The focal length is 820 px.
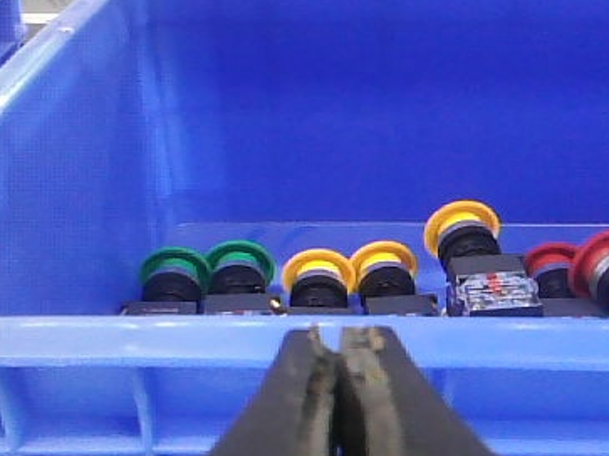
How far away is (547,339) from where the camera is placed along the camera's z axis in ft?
0.554

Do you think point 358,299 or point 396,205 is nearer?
point 358,299

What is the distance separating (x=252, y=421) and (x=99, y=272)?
29.0cm

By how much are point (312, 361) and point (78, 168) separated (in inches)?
10.16

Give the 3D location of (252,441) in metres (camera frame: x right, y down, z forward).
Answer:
(-0.006, 0.023, 0.090)

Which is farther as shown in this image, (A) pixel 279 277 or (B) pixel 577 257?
(A) pixel 279 277

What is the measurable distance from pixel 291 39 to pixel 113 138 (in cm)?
11.4

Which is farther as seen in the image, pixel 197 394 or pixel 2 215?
pixel 2 215

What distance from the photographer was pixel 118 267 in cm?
40.1

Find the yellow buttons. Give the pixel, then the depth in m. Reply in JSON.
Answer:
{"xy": [319, 274], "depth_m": 0.406}

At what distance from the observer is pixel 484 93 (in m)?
0.457

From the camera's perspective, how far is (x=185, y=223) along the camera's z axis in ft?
1.649

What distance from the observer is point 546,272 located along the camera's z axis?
41.4cm

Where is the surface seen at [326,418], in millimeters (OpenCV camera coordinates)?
(3, 23, 102)

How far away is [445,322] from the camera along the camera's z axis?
0.174 metres

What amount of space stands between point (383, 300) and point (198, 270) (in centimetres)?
9.5

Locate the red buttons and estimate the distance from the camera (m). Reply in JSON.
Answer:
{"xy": [603, 252], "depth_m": 0.391}

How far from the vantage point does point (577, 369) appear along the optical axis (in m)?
0.165

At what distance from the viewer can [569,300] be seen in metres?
0.397
